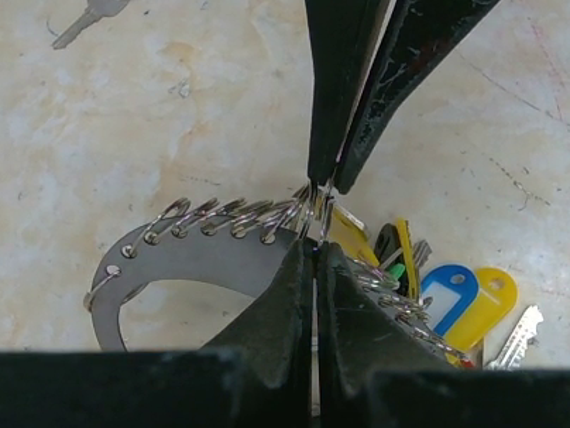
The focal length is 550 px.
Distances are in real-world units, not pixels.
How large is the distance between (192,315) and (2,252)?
0.337 feet

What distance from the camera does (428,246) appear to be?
0.231 m

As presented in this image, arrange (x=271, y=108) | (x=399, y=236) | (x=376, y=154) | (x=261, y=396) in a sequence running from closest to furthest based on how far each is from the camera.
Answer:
1. (x=261, y=396)
2. (x=399, y=236)
3. (x=376, y=154)
4. (x=271, y=108)

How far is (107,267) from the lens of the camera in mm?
161

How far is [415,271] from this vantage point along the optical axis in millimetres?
223

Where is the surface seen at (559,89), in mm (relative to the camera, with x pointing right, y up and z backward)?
(129, 58, -249)

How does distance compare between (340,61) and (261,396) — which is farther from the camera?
(340,61)

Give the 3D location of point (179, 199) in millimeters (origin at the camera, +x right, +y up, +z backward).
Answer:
(-49, 7, -262)

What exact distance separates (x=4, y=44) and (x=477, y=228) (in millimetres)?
282

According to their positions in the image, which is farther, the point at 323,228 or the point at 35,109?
the point at 35,109

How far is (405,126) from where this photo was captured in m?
0.256

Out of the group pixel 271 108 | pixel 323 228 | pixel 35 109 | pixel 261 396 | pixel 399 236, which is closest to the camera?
pixel 261 396

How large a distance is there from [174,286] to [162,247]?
9.4cm

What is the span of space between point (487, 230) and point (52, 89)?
237 millimetres

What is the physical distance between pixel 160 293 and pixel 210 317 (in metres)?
0.026

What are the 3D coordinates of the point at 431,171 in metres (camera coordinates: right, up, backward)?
(0.066, 0.019, -0.245)

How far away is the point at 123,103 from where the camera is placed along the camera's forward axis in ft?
0.954

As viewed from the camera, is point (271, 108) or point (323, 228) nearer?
point (323, 228)

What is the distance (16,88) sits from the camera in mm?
309

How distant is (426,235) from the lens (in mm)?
234

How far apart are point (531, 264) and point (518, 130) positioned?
6.4cm

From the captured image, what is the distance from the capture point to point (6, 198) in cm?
28.1

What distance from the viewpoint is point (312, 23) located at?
11.0 centimetres
